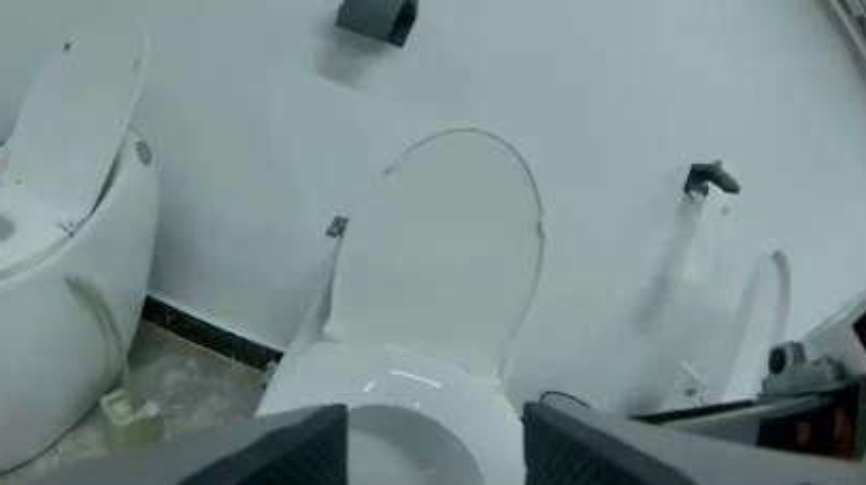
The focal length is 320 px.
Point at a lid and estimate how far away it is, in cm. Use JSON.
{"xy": [439, 260], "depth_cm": 54.6}
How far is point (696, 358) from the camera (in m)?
1.039
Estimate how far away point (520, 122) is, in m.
0.790
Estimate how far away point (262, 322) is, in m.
0.854
